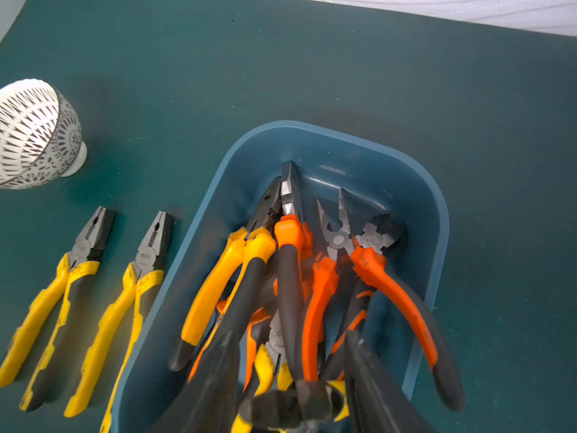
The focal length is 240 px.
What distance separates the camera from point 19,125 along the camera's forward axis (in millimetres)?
268

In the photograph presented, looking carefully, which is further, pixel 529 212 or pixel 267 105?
pixel 267 105

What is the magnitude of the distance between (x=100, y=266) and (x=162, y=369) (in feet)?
0.463

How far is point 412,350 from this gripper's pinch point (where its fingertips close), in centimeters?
8.5

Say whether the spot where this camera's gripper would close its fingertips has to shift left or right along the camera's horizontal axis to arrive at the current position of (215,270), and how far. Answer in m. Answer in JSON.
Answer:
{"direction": "left", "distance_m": 0.056}

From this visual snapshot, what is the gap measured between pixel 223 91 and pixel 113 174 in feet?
0.533

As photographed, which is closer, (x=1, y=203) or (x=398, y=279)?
(x=398, y=279)

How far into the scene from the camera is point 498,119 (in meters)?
0.245

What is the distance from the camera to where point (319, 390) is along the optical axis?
0.099m

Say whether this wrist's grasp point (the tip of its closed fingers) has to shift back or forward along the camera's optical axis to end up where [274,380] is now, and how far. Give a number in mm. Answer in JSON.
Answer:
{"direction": "forward", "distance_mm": 60}

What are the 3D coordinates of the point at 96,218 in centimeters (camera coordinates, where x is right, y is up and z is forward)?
(-19.9, -0.2, 24.8)

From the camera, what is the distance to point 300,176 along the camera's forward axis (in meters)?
0.227

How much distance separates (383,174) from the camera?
0.603 feet

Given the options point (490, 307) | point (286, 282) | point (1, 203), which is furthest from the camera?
point (1, 203)

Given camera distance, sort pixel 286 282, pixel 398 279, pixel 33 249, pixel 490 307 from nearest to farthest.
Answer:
pixel 398 279 < pixel 286 282 < pixel 490 307 < pixel 33 249

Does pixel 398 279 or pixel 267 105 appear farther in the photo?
pixel 267 105

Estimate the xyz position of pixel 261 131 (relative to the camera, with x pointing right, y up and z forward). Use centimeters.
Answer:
(-2.0, 6.0, 18.1)

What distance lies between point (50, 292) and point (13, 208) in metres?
0.140

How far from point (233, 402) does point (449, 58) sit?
1.164 ft

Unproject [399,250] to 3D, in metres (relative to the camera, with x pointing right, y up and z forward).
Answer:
(0.091, -0.026, 0.200)

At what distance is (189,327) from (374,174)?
0.572ft

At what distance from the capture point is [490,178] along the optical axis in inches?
9.06

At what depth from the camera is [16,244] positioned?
0.909 ft

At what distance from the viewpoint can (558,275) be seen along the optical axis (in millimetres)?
203

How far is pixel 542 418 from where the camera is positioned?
18.0cm

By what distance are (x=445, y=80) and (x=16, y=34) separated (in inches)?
25.37

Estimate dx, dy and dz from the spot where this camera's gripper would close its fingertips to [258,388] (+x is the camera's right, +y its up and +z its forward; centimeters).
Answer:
(-1.8, -5.1, 5.7)
